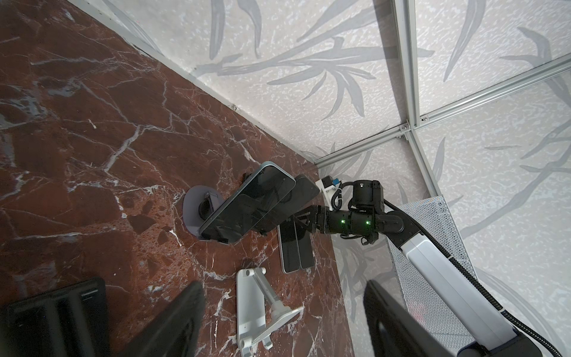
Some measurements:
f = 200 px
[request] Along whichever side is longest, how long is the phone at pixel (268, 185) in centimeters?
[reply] 14.7cm
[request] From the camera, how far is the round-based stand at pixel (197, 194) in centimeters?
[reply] 33.8cm
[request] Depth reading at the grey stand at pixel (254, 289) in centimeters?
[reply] 36.8cm
